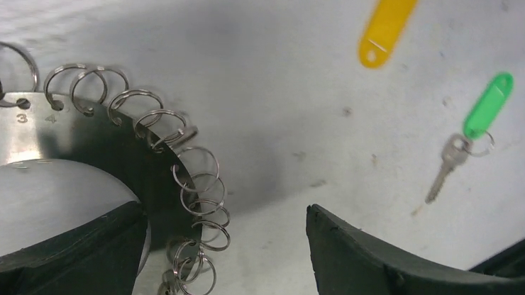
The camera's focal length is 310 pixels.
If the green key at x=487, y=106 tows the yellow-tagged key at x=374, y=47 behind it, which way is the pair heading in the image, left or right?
right
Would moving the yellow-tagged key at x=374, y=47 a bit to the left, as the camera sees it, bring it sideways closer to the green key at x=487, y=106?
no
